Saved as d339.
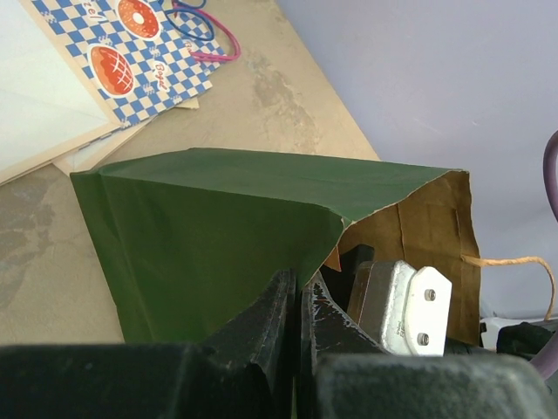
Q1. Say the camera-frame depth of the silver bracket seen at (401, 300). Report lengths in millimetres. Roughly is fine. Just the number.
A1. 157

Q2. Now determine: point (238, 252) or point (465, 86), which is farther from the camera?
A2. point (465, 86)

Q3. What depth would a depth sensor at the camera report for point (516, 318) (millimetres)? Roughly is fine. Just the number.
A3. 779

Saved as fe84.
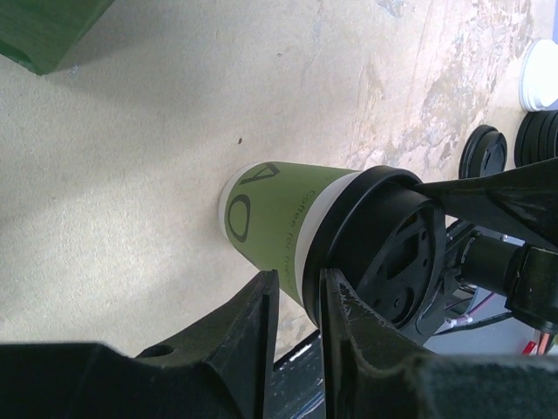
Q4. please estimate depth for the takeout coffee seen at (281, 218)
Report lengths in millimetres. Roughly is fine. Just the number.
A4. 178

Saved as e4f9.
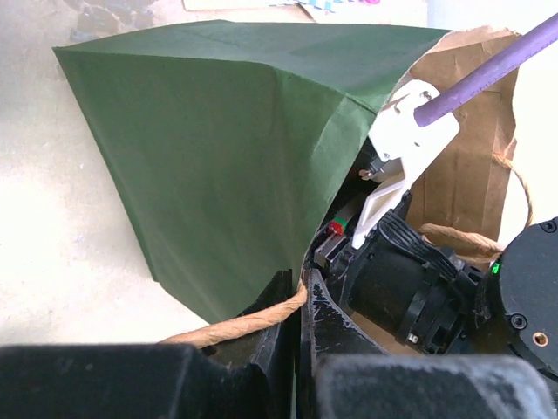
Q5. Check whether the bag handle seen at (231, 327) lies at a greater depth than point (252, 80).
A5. No.

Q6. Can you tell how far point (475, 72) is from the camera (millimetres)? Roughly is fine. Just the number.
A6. 127

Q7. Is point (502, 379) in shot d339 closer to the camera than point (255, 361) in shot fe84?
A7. Yes.

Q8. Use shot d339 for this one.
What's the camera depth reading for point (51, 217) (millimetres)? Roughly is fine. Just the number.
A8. 359

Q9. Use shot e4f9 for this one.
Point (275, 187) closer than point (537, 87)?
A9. Yes.

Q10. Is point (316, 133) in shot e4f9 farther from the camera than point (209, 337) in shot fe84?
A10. Yes.

